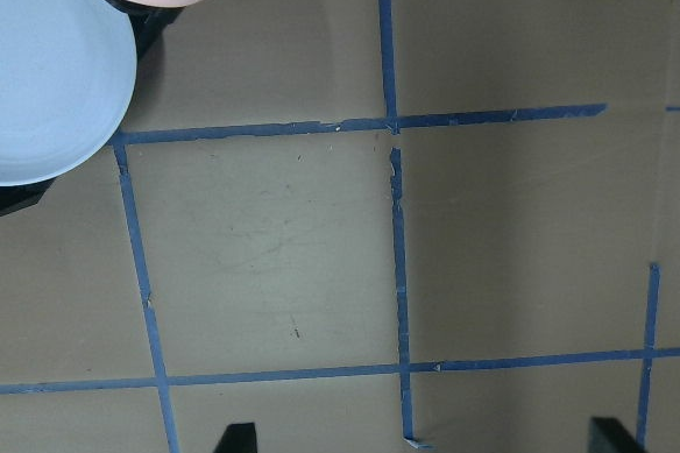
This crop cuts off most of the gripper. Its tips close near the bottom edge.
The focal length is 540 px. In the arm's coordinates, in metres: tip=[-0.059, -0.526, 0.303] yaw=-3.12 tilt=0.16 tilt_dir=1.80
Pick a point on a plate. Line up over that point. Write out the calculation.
Plate: at (68, 56)
Going straight down, the gripper lands at: (379, 209)
Error right in the image ≈ -0.231 m
Error up in the image ≈ 0.130 m
Image right, in the arm's axes = (cos(yaw), sin(yaw)) = (cos(-3.12), sin(-3.12)) = (-1.000, -0.022)
Image up, in the arm's axes = (-sin(yaw), cos(yaw)) = (0.022, -1.000)
Move = error right · image right + error up · image up = -0.231 · (-1.000, -0.022) + 0.130 · (0.022, -1.000) = (0.234, -0.125) m
New position = tip + move = (-0.059, -0.526) + (0.234, -0.125) = (0.175, -0.651) m
Length of the move = √(0.234² + (-0.125)²) = 0.265 m
Lined up before the move (within 0.02 m)? 0.265 ≥ 0.02, so no
